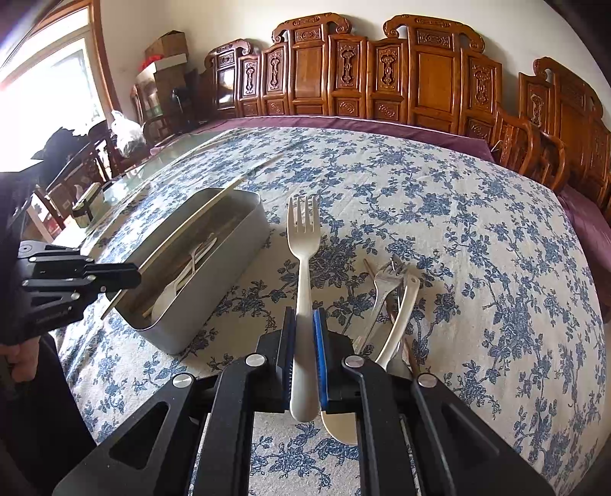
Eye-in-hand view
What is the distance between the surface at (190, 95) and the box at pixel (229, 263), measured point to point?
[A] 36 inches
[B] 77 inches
[B]
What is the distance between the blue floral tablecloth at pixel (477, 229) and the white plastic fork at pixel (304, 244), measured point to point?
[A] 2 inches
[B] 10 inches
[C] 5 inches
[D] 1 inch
[B]
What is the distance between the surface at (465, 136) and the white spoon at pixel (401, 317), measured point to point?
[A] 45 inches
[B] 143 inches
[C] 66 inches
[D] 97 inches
[A]
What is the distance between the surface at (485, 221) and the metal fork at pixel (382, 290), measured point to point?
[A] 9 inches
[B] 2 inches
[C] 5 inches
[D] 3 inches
[A]
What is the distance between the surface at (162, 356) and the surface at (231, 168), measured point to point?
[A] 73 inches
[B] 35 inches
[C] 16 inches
[C]
